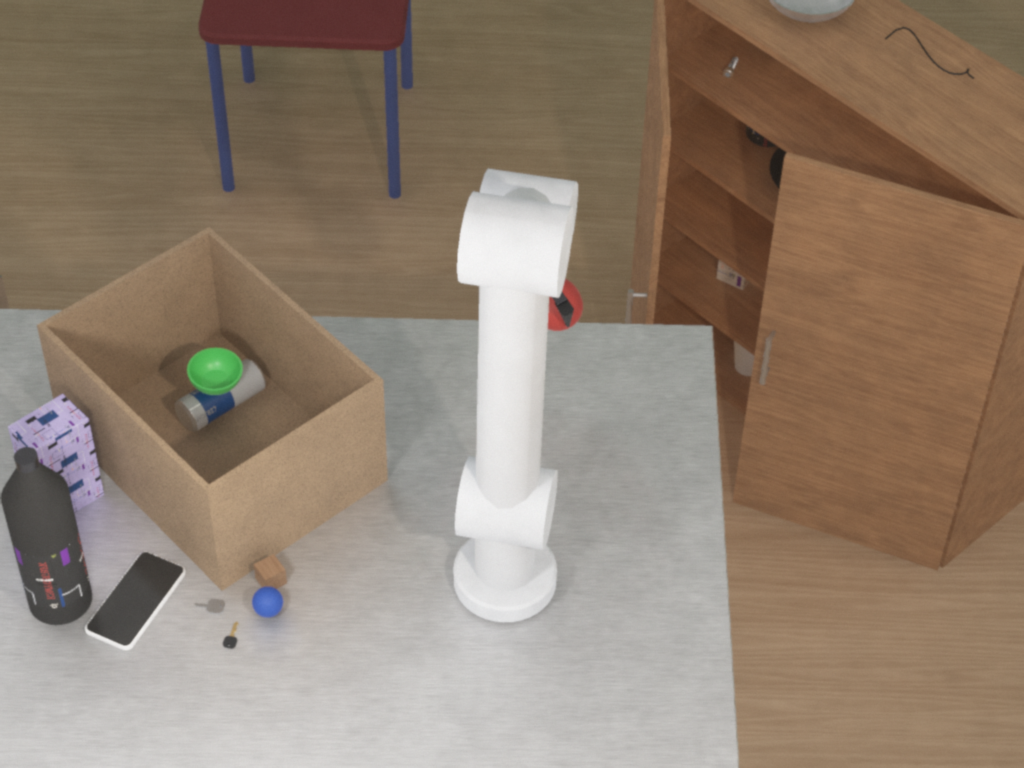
Q1. Report the depth value at the spot at (393, 356).
A) 658 centimeters
B) 325 centimeters
A1. B

Q2. Please determine how far apart the bowl @ (215, 371) and the phone @ (135, 600) are.
A) 175 centimeters
B) 83 centimeters
C) 39 centimeters
D) 369 centimeters
A2. C

Q3. Find the depth of the phone @ (135, 600).
A) 108 centimeters
B) 178 centimeters
C) 293 centimeters
A3. C

Q4. Estimate, in the real 3D scene, the distance from the key @ (213, 606) to the can @ (214, 406).
A) 67 centimeters
B) 33 centimeters
A4. B

